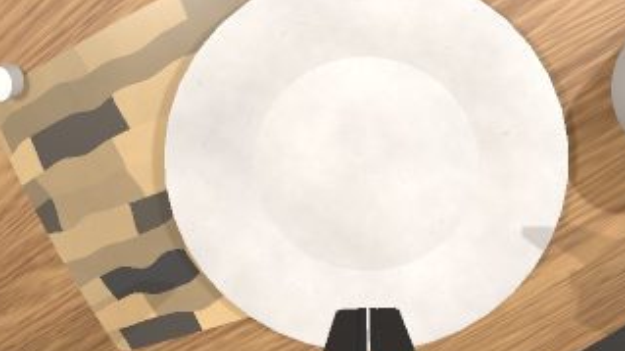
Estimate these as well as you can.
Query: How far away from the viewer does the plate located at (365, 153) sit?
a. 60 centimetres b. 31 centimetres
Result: b
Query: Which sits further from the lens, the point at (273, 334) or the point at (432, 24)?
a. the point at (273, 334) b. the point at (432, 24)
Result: a
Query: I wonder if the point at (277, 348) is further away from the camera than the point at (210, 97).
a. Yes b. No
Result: a
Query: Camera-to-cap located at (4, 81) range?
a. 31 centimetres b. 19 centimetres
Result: a
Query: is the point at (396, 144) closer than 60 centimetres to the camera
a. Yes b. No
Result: a
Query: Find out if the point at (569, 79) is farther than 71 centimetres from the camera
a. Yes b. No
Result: b
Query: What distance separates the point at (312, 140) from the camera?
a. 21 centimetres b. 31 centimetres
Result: b
